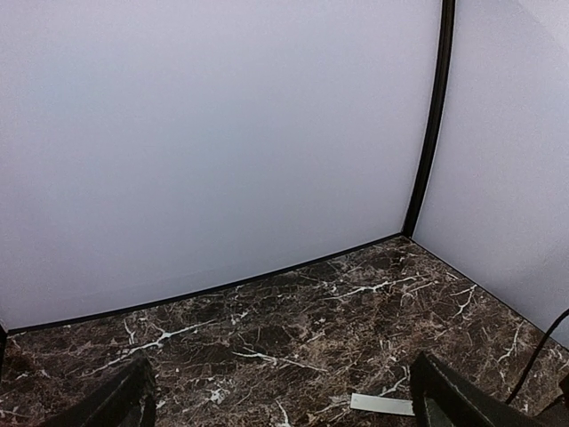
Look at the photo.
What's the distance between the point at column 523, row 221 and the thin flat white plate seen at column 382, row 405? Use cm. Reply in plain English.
approx 58.9 centimetres
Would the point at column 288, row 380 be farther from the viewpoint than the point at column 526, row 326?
no
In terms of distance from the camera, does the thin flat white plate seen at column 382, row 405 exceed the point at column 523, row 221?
no
